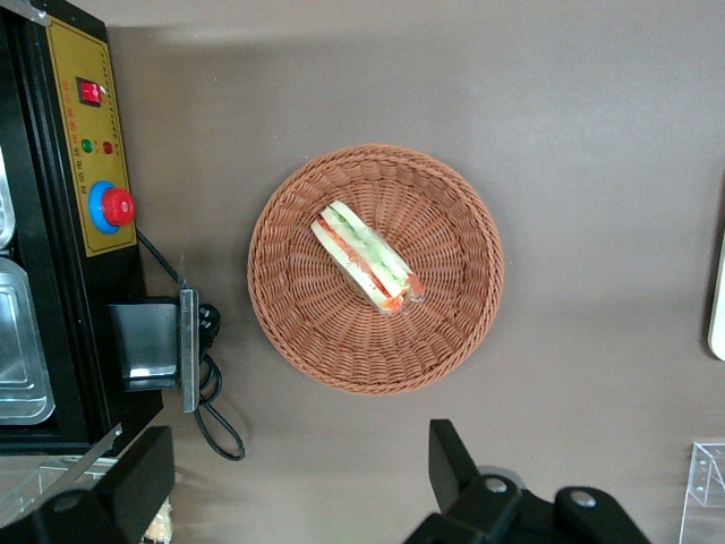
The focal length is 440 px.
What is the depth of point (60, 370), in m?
0.460
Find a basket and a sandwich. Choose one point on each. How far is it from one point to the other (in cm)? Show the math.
Basket: at (453, 323), depth ≈ 54.0 cm
Sandwich: at (367, 255), depth ≈ 45.9 cm
Gap across the image ≈ 13.2 cm
Depth gap = 54.0 − 45.9 = 8.1 cm
Total distance = √(gap across the image² + depth gap²) = √(13.2² + 8.1²) = 15.5 cm
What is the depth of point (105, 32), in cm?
50.0
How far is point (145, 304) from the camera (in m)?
0.509
